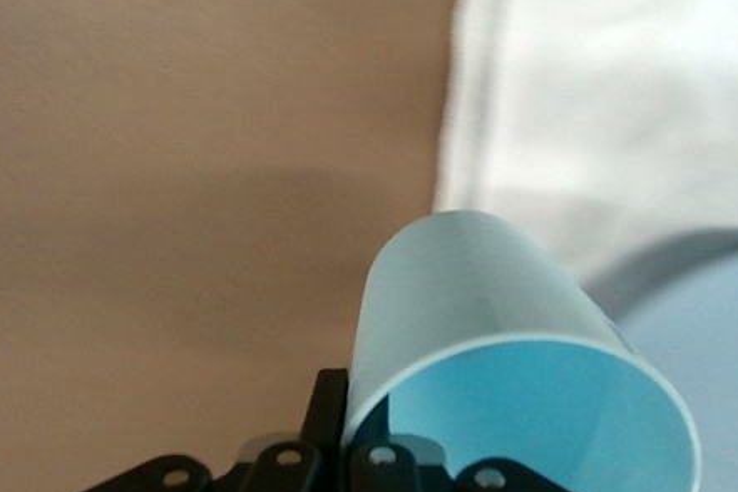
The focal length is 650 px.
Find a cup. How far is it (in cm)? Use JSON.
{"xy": [496, 397], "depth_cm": 19.4}
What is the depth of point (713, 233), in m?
0.27
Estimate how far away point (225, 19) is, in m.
0.25
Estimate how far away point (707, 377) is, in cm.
28.4
